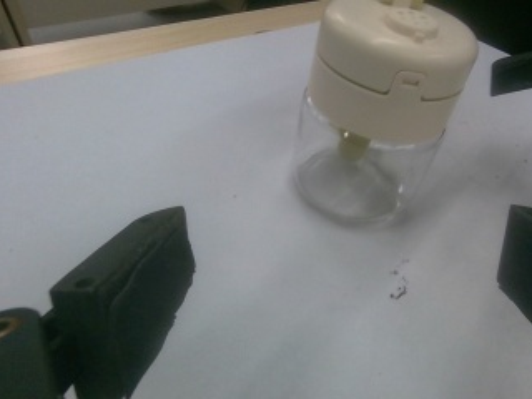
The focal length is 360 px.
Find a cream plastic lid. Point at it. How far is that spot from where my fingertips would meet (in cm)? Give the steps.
Where the fingertips would meet: at (342, 220), depth ≈ 11.2 cm
Cream plastic lid: at (396, 50), depth ≈ 15.3 cm
Ahead = object depth - fingertip depth = 15.3 - 11.2 = 4.1 cm
Right of the fingertips ≈ 2.7 cm
Down from the fingertips ≈ -7.0 cm
Total distance = √(ahead² + right² + down²) = √(4.1² + 2.7² + (-7.0)²) = 8.5 cm
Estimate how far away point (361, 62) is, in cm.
15.9
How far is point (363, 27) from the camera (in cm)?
15.7
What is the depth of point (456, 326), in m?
0.195
